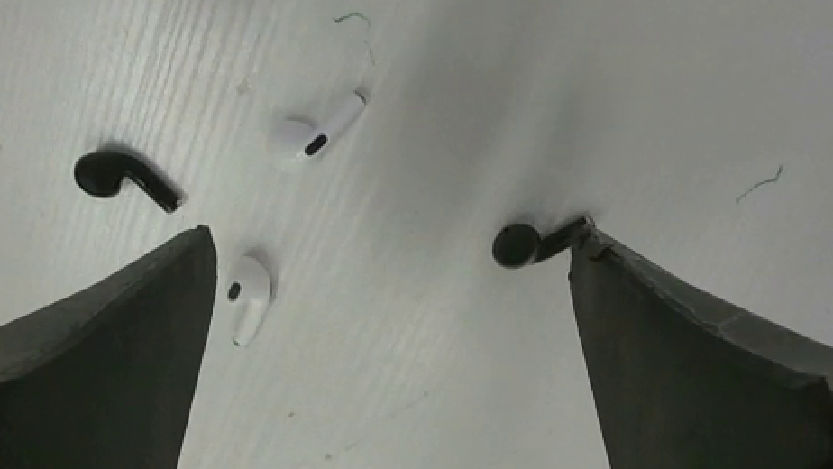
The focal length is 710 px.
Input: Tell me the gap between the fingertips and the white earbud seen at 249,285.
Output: 95 millimetres
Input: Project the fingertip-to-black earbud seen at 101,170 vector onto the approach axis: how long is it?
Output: 52 millimetres
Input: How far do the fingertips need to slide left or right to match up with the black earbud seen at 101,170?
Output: left: 89 millimetres
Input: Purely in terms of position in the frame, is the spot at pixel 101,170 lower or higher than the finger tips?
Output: higher
